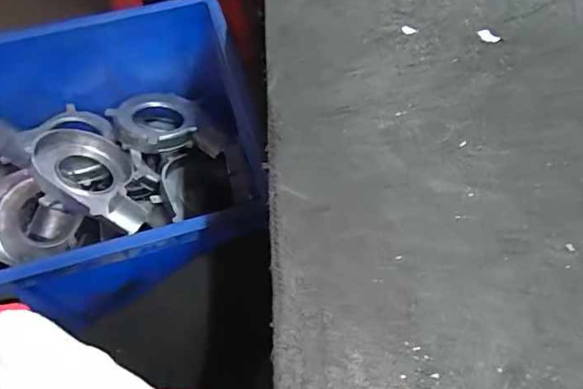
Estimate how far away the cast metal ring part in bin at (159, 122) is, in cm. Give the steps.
Opposite edges: (114, 128), (225, 134)
Actual size ≈ 18.8 cm
Apparent size = sqrt((225 - 114)^2 + (134 - 128)^2) = 111 px
Focal length ≈ 490 px
Depth = focal length * actual size / apparent size = 490 * 18.8 / 111 = 83.0 cm
